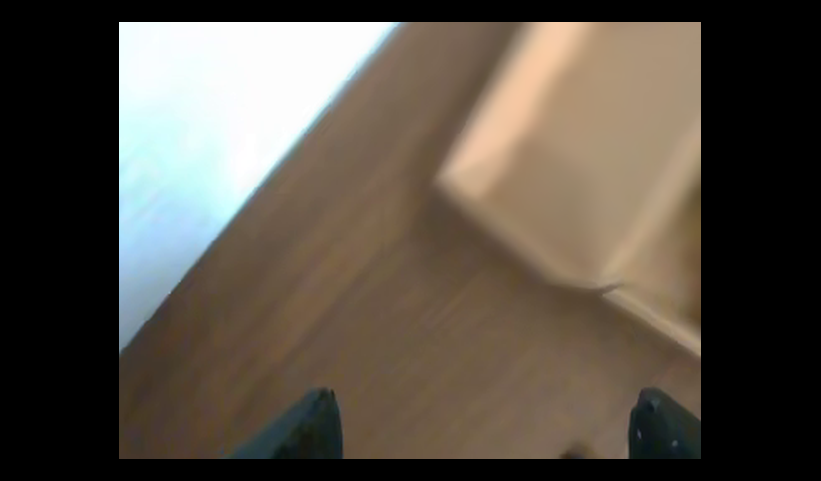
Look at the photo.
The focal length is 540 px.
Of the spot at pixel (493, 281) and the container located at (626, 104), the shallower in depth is the container located at (626, 104).
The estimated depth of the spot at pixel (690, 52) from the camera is 0.298 metres.
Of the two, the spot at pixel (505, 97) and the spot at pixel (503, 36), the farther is the spot at pixel (503, 36).
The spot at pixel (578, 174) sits 0.327 metres from the camera.
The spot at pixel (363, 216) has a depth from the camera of 0.512 metres.
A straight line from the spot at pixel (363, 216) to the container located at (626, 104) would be 0.268 metres long.
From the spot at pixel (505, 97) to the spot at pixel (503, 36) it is 0.107 metres.
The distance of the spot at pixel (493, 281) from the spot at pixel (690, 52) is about 0.225 metres.
